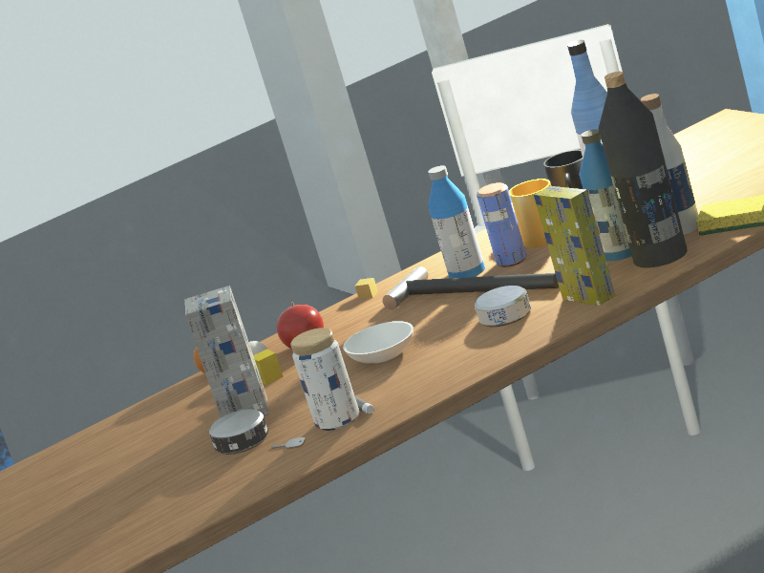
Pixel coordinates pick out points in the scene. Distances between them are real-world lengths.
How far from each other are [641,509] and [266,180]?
10.689ft

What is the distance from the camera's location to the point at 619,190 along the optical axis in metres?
3.488

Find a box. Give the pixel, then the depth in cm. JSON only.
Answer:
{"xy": [225, 352], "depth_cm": 336.4}

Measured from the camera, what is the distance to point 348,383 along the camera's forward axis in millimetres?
3271

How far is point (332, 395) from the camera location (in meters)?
3.253

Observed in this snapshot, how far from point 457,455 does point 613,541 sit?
68.5 cm

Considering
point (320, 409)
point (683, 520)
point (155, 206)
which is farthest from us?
point (155, 206)

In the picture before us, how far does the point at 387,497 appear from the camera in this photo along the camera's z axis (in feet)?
16.644

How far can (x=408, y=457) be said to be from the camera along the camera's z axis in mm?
5237

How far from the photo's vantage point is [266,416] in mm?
3398

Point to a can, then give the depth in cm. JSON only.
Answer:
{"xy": [239, 432], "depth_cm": 328.6}

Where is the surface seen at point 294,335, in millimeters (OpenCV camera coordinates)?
(-141, 79, 3578)

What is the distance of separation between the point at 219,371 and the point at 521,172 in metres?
3.686

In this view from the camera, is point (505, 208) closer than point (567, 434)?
Yes

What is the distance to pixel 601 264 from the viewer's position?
3.423 metres

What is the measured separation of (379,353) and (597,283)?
0.353 meters

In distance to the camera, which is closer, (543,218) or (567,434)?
(543,218)

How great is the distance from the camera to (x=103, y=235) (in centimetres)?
761.5

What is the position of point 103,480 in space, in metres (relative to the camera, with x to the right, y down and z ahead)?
(-0.420, 0.293, 3.348)
